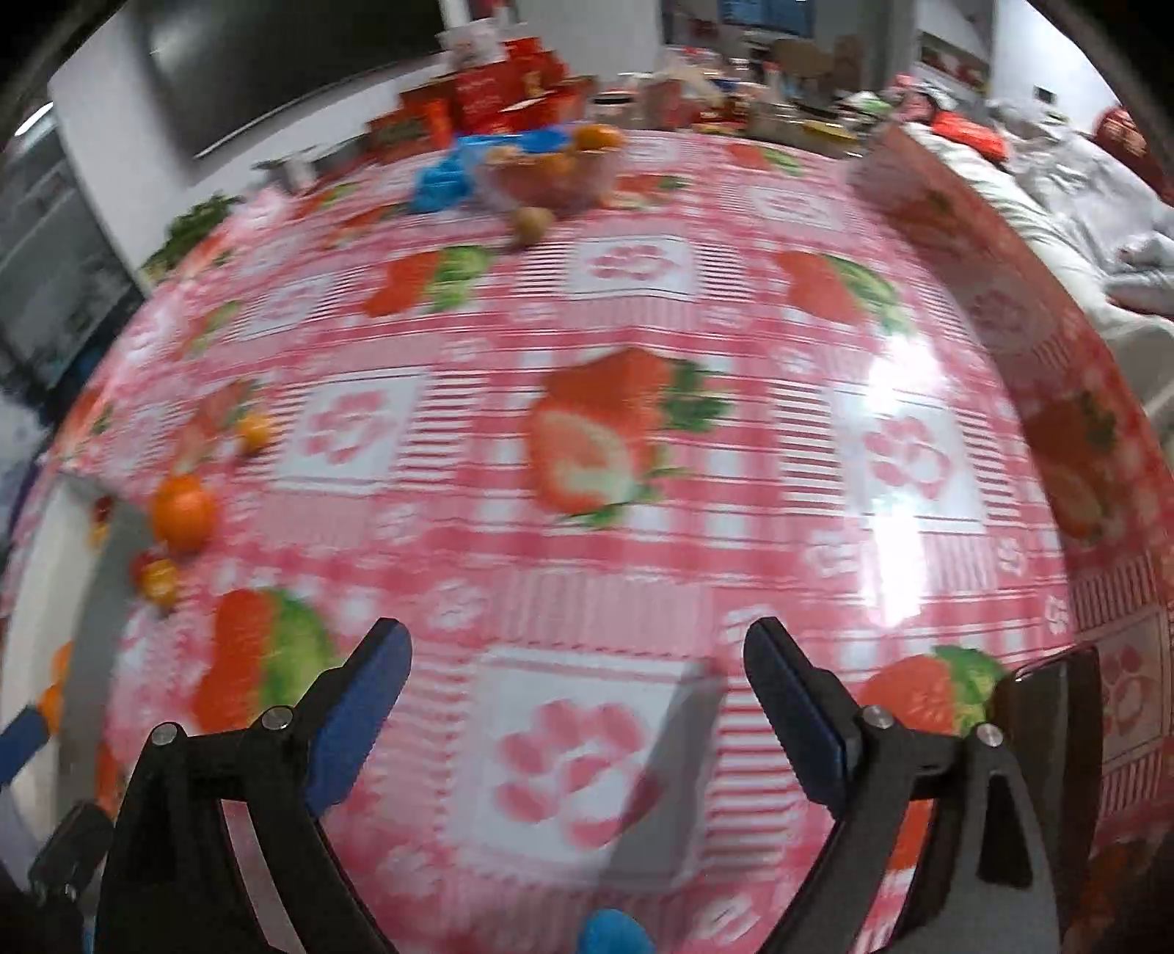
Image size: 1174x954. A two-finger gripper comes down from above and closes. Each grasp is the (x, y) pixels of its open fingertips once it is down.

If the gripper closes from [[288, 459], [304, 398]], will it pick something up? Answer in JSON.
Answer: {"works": false, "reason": "misses"}

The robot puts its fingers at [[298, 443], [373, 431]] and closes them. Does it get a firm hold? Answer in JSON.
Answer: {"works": false, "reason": "misses"}

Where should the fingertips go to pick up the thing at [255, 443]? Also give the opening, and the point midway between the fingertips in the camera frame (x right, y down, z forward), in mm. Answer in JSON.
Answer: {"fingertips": [[236, 468], [286, 411]], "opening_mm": 41, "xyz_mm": [-165, -32, 194]}

